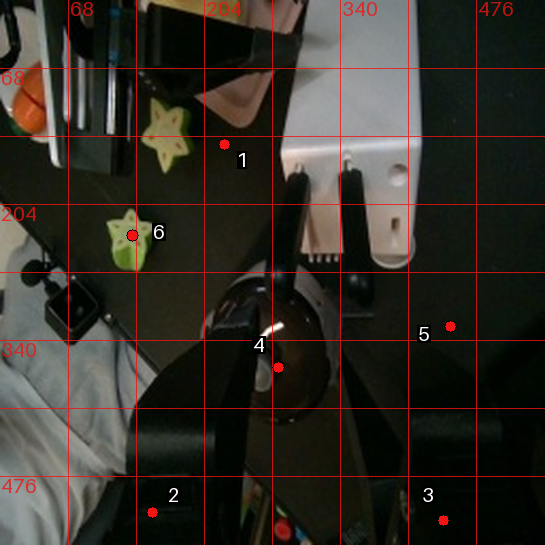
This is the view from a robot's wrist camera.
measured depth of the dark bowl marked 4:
28.5 cm
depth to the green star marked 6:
34.7 cm
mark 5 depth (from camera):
30.7 cm
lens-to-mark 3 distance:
6.5 cm
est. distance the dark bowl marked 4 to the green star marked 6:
18.5 cm
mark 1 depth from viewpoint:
31.9 cm
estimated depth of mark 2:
6.9 cm
